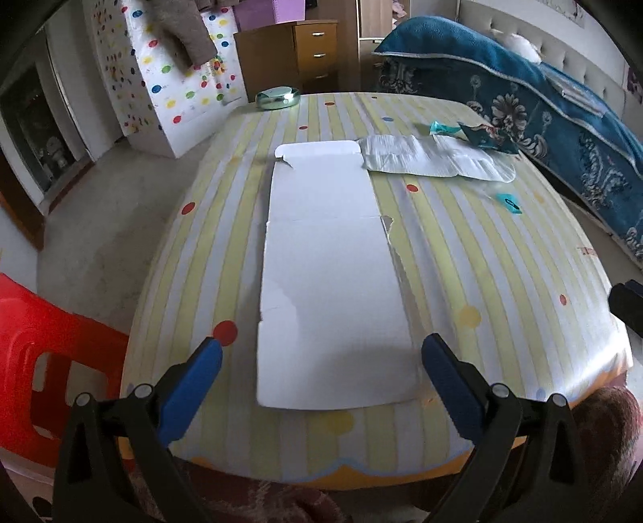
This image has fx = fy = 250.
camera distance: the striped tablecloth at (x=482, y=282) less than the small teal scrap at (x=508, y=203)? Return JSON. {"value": true}
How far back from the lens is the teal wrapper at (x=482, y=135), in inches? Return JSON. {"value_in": 8.0}
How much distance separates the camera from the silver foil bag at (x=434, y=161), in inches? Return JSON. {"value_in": 7.5}
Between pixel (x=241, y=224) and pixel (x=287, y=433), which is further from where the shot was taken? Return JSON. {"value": "pixel (x=241, y=224)"}
